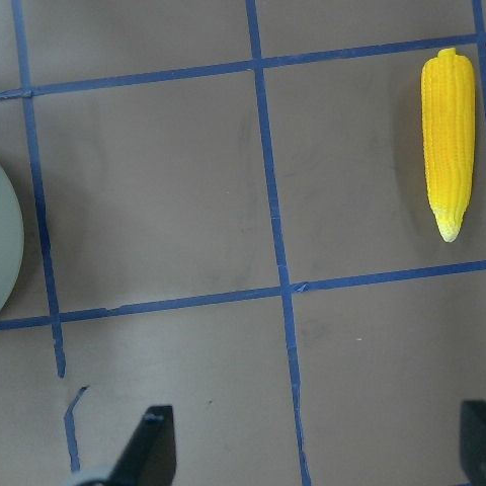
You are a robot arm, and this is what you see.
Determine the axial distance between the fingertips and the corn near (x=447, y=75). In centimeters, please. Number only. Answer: 30.9
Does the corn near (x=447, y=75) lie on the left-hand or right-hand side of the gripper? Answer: right
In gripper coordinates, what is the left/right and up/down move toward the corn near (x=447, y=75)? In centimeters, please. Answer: right 14.5 / up 18.8
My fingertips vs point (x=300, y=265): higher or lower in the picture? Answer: lower
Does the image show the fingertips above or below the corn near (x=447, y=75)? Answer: below
